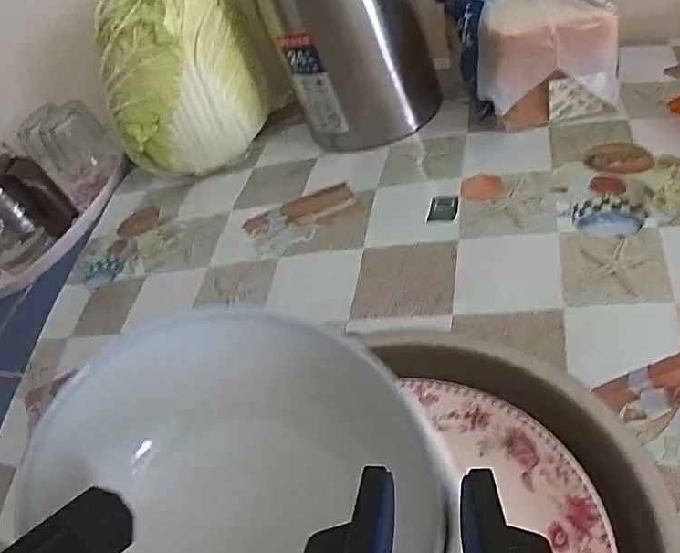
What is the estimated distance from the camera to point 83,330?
18.03 inches

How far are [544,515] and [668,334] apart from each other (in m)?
0.137

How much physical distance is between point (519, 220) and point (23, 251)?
1.697 ft

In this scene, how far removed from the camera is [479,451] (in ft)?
0.743

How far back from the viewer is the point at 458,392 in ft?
0.749

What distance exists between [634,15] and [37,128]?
0.682 metres

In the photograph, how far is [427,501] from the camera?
12.6 cm

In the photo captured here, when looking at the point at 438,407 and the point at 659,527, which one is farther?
the point at 438,407

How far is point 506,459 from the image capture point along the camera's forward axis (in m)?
0.218

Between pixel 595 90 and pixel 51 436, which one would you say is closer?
pixel 51 436

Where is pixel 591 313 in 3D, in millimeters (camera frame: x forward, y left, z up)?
(297, -143, -19)

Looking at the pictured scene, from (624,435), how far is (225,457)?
0.146 metres

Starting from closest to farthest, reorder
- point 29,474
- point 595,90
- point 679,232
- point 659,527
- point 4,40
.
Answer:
point 29,474 < point 659,527 < point 679,232 < point 595,90 < point 4,40

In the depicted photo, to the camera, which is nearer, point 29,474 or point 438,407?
point 29,474

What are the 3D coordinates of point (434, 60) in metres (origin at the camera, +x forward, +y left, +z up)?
(0.488, -0.082, 0.201)

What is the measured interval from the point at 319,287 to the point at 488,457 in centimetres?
19.2

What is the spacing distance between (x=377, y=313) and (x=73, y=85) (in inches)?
22.11

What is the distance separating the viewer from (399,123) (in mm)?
466

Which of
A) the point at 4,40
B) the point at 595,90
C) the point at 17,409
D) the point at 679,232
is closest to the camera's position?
the point at 679,232

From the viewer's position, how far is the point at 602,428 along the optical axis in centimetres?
19.4

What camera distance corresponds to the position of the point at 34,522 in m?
0.134

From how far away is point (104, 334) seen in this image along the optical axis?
0.441 metres

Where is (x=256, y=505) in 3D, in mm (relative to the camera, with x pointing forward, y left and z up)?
(153, 26, -66)
